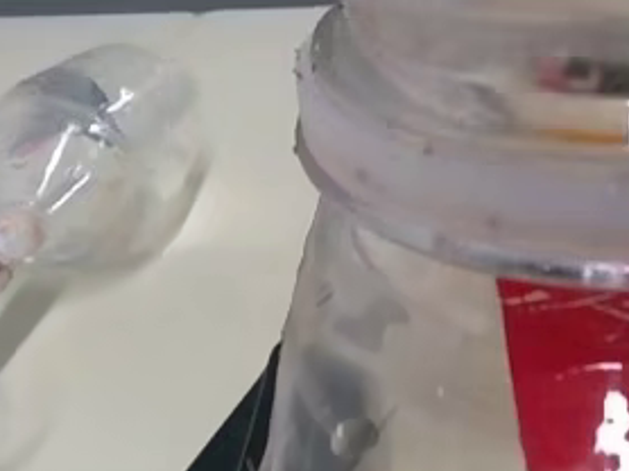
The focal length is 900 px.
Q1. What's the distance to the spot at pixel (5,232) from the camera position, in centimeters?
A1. 29.2 cm

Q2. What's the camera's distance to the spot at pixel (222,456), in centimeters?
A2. 7.3 cm

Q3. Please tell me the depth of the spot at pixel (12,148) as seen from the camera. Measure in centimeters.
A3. 32.0 cm

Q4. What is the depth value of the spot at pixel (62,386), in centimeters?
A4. 29.3 cm

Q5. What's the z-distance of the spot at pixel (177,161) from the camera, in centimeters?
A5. 36.0 cm

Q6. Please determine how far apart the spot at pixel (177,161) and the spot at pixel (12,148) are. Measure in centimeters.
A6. 6.3 cm

